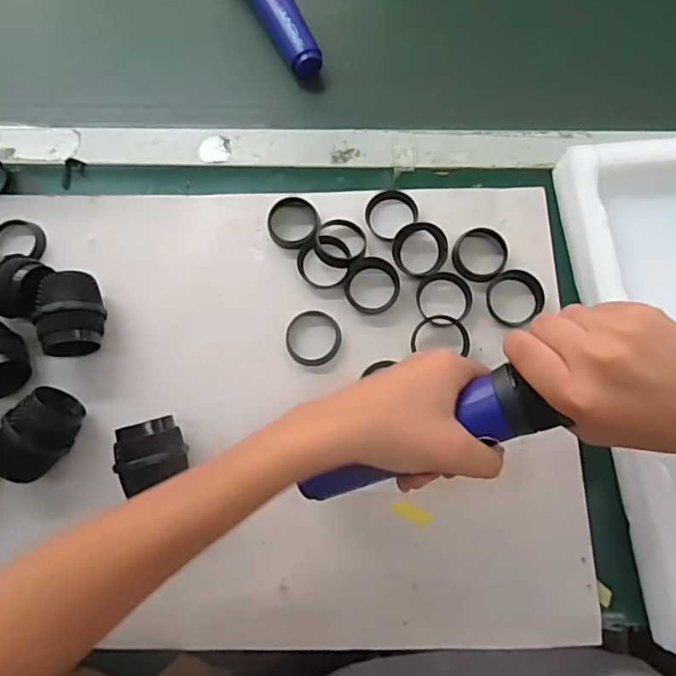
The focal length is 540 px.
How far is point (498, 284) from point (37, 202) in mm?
400

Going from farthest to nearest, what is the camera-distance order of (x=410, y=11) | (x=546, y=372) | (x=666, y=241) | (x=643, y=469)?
(x=410, y=11) → (x=666, y=241) → (x=643, y=469) → (x=546, y=372)

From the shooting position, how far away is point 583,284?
40.6 cm

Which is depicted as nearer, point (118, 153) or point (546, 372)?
point (546, 372)

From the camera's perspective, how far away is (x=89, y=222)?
46.8 centimetres

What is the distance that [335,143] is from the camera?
18.56 inches

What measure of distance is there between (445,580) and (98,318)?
0.32 metres

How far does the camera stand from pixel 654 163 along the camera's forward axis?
0.40m

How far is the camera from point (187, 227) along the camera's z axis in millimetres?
458

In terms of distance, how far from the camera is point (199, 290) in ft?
1.46

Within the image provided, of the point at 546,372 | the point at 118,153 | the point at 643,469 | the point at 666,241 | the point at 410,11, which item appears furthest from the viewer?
the point at 410,11

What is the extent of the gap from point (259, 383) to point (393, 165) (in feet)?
0.72

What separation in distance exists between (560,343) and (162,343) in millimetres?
300

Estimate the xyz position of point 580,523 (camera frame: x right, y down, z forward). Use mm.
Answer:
(172, 130, 386)

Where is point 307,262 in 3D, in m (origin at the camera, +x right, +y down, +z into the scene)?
(-0.025, -0.063, 0.443)

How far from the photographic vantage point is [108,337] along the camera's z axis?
441 mm

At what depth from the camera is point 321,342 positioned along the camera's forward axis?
42.9 centimetres

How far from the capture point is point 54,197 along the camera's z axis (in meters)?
0.48

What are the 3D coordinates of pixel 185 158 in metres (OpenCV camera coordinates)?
(-0.137, -0.163, 0.482)

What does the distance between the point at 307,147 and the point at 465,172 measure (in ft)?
0.47

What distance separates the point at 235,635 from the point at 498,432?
0.23m

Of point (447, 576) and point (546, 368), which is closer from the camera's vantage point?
point (546, 368)

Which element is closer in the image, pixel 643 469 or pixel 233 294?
pixel 643 469
